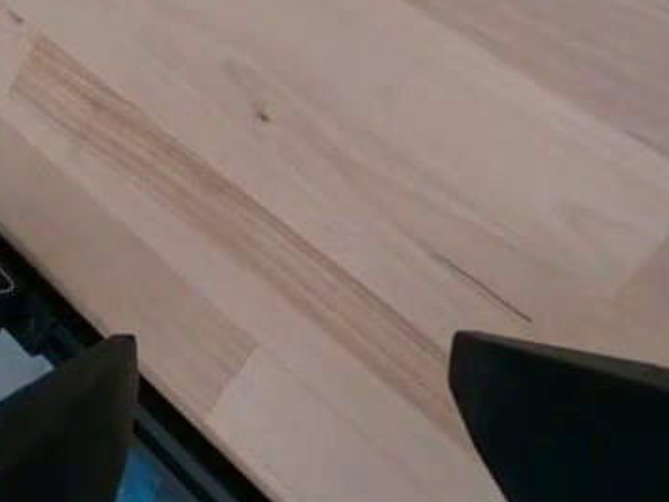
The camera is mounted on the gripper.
How far back from the lens is point (660,482)?
A. 7 cm B. 14 cm
A.
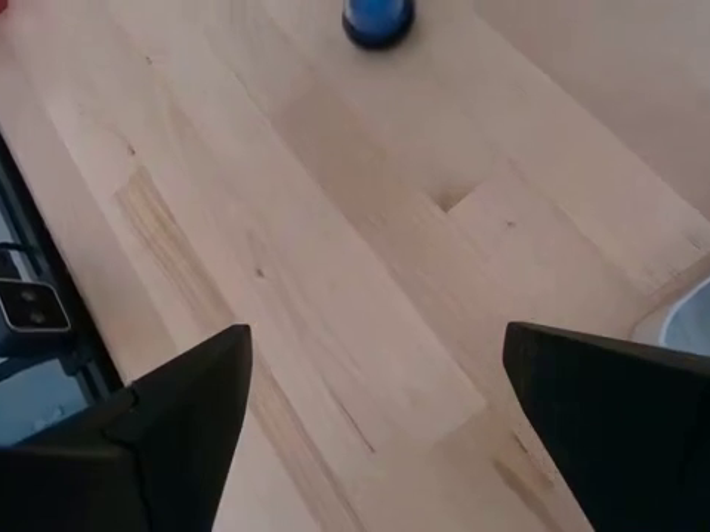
How far back from the lens is point (537,104)?
A. 28 cm B. 13 cm
A.
